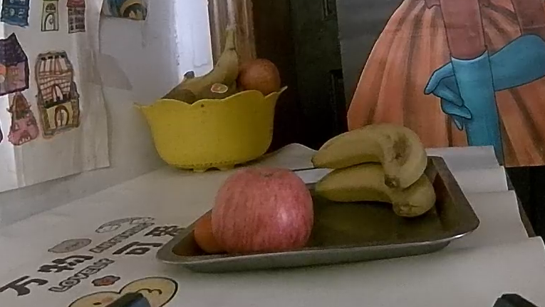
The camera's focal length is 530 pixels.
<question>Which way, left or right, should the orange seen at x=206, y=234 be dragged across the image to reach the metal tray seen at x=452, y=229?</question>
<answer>right</answer>
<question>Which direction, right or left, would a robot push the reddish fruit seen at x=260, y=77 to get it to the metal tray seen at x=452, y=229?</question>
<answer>right</answer>
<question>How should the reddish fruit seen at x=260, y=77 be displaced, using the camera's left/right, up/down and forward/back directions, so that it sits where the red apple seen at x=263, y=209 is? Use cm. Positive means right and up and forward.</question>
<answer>+4.9, -15.4, -40.7</answer>
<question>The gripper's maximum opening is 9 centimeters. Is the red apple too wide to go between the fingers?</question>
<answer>no</answer>
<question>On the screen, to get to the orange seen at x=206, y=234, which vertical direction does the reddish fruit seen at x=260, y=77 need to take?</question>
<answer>down</answer>
